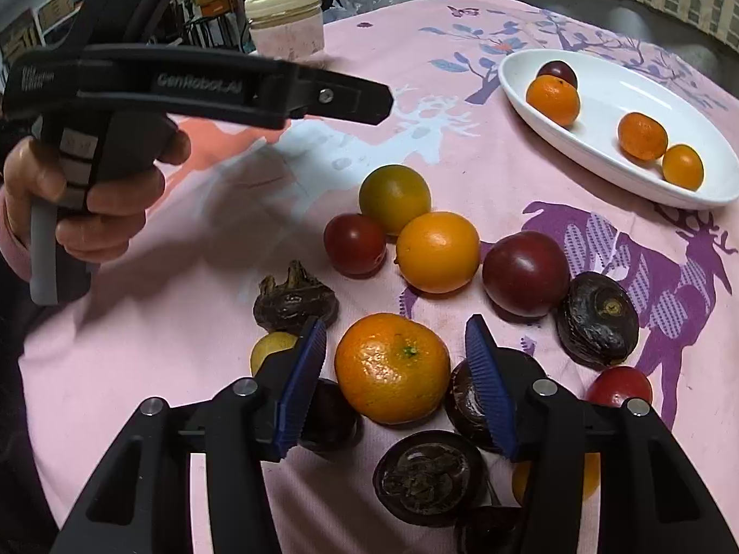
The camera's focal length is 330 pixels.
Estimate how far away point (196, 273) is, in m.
0.172
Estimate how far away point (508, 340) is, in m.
0.142
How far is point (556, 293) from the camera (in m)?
0.130
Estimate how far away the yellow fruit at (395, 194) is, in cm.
17.0
